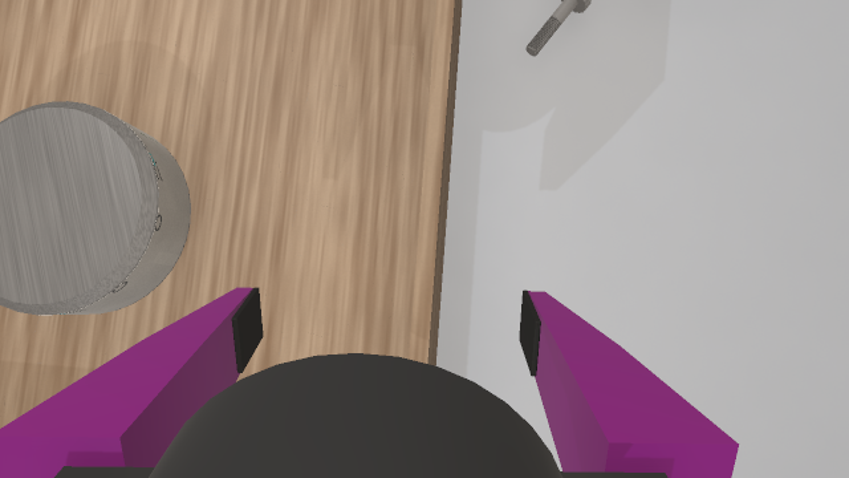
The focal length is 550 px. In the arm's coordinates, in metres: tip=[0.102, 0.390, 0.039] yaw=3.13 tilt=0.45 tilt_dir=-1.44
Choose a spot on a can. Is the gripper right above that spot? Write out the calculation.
Can: pixel (85, 211)
Going straight down, the gripper lands at: (406, 312)
Error right in the image ≈ -0.120 m
Error up in the image ≈ 0.037 m
Image right, in the arm's axes = (cos(yaw), sin(yaw)) = (cos(3.13), sin(3.13)) = (-1.000, 0.012)
Image up, in the arm's axes = (-sin(yaw), cos(yaw)) = (-0.012, -1.000)
Move = error right × image right + error up × image up = -0.120 × (-1.000, 0.012) + 0.037 × (-0.012, -1.000) = (0.120, -0.038) m
Goal = tip + move = (0.102, 0.390) + (0.120, -0.038) = (0.222, 0.352) m
Length of the move = √(0.120² + (-0.038)²) = 0.126 m
Lined up (within 0.02 m)? 0.126 ≥ 0.02, so no
